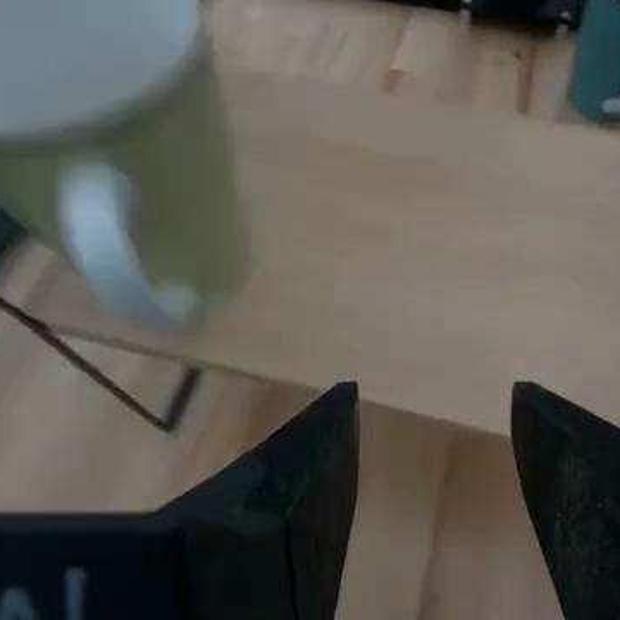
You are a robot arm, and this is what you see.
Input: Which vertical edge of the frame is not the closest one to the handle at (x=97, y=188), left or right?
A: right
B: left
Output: A: right
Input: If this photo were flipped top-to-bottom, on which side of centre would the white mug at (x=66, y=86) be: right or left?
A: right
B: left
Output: B: left
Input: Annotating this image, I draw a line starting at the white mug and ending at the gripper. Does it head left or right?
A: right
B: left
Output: A: right
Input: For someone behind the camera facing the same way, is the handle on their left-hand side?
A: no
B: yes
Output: B: yes
